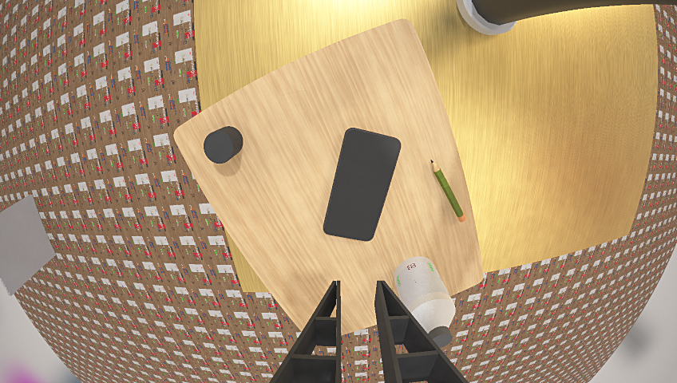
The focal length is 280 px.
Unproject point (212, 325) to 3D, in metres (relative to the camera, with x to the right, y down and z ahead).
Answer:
(-0.821, 0.874, 1.537)

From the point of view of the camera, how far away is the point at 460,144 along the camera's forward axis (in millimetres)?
347

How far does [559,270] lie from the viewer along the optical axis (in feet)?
4.857

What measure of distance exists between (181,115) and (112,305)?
167.0 centimetres

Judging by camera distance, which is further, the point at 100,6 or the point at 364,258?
the point at 100,6

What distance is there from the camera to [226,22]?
281mm

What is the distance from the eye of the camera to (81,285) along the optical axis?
1456 millimetres

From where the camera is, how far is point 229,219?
0.377 metres

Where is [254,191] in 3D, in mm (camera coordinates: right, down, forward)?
(-114, -1, 363)

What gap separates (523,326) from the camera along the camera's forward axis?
1682 millimetres

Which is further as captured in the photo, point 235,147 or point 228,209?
point 228,209

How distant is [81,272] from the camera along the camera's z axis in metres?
1.405

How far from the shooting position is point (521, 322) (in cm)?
165.8

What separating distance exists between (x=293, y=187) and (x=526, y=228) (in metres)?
0.394

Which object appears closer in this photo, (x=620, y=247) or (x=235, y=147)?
(x=235, y=147)

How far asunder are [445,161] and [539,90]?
0.631 feet

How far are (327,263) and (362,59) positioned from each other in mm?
290
